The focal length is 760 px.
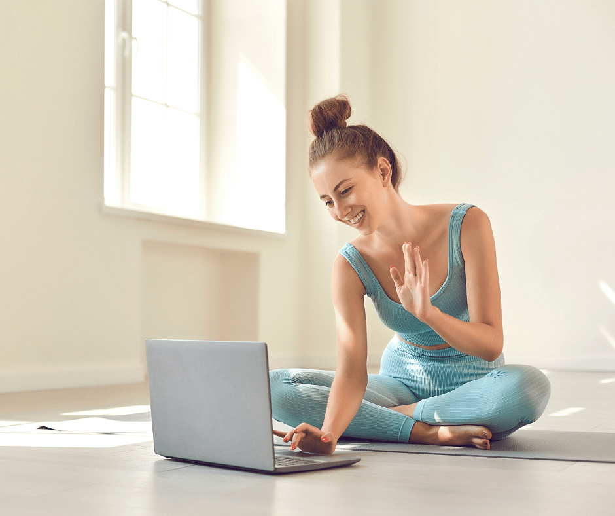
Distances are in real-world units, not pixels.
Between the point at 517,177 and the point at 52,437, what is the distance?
4048 mm

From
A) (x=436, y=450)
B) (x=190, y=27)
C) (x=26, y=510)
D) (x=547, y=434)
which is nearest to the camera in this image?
(x=26, y=510)

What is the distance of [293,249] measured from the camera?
5.22 metres

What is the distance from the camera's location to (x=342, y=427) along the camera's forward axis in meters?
1.54

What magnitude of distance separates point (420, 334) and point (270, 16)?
12.7 ft

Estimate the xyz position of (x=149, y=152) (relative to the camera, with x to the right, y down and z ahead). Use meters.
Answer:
(-0.92, -0.62, 4.46)

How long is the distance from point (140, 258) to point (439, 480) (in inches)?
114

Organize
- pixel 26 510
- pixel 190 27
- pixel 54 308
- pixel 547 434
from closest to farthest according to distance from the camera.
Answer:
1. pixel 26 510
2. pixel 547 434
3. pixel 54 308
4. pixel 190 27

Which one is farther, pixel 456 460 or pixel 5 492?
pixel 456 460

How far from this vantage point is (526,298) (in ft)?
16.8

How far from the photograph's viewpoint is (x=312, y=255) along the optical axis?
17.3ft

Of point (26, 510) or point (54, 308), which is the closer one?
point (26, 510)

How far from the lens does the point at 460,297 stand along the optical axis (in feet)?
5.69

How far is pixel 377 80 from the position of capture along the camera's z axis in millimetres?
5621

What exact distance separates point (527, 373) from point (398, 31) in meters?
4.37

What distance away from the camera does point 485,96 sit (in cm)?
532

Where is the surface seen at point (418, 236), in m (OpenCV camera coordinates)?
(0.26, -0.05, 1.77)

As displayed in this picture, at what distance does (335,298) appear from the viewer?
175 cm

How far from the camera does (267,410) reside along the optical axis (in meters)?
1.23

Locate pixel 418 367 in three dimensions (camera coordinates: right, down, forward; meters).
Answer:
(0.27, 0.27, 1.86)

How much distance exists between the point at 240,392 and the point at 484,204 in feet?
14.0

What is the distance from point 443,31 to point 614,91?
4.11ft

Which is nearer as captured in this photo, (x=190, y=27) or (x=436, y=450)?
(x=436, y=450)
